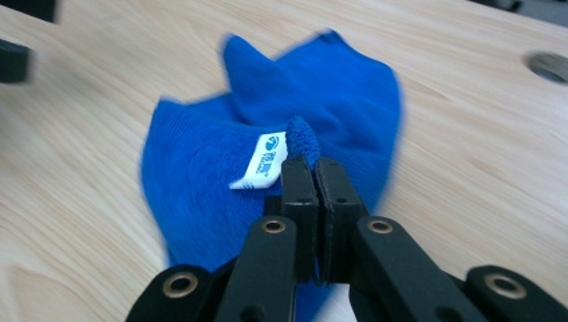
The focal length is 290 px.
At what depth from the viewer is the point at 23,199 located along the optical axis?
0.18 m

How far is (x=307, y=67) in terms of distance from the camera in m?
0.26

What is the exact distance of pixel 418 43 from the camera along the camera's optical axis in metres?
0.29

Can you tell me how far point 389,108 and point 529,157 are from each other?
102mm

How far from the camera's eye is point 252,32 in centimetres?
30.1

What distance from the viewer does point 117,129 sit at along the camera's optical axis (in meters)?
0.22

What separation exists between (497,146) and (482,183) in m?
0.04

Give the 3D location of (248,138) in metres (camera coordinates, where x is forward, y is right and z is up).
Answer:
(0.189, -0.023, 0.014)

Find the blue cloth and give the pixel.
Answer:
(268, 175)

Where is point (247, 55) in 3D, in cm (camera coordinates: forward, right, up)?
(23.3, -2.9, 8.4)

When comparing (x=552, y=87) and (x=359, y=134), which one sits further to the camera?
(x=552, y=87)

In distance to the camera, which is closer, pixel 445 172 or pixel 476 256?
pixel 476 256

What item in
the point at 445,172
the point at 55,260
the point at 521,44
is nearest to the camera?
the point at 55,260

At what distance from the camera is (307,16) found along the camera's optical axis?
32.0 centimetres

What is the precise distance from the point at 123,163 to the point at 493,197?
246mm

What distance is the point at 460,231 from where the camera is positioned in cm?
17.1

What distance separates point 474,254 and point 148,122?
9.29 inches

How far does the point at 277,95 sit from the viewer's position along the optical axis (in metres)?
0.23
